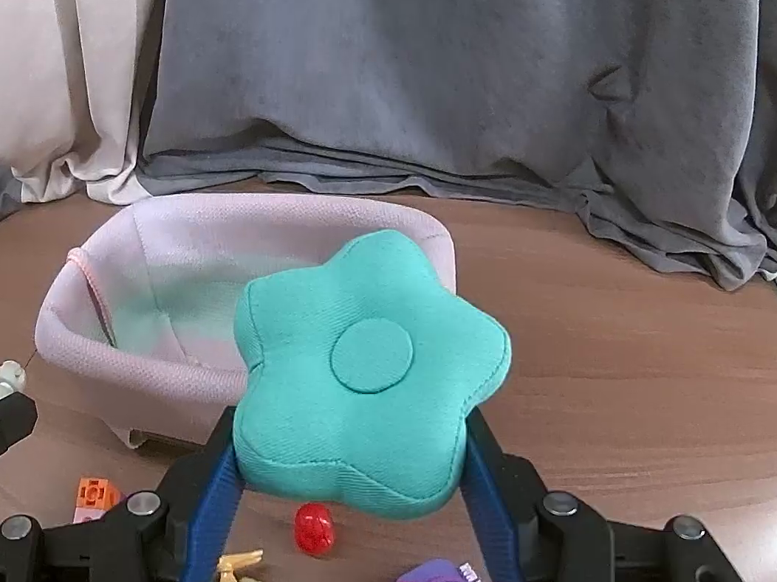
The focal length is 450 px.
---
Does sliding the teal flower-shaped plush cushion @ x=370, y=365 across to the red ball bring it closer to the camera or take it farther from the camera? farther
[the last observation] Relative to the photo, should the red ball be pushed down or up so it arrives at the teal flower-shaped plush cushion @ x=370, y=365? up
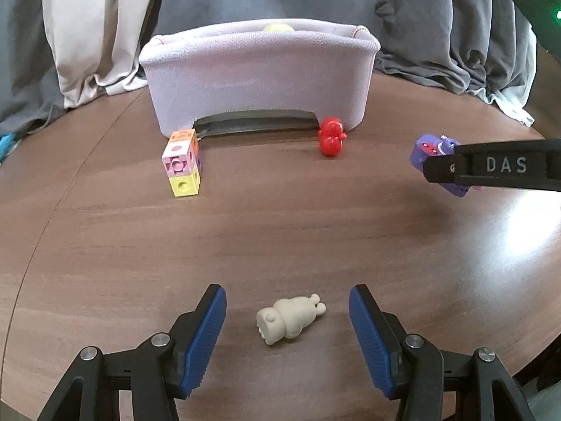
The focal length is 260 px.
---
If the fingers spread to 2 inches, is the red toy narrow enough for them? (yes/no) yes
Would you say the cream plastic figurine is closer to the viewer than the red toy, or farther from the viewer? closer
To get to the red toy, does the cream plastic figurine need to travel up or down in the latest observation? up
